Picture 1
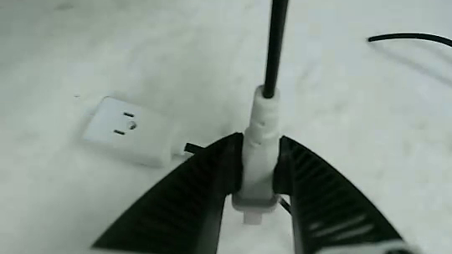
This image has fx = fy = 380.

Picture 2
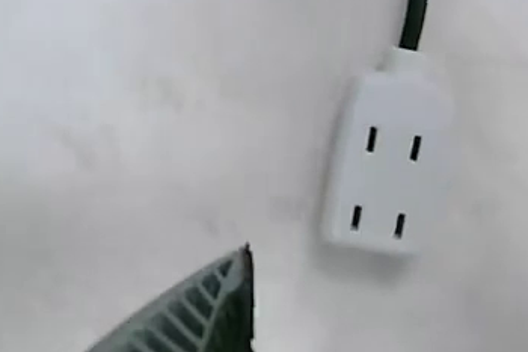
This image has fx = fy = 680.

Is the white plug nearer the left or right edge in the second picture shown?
right
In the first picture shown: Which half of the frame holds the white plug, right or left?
left
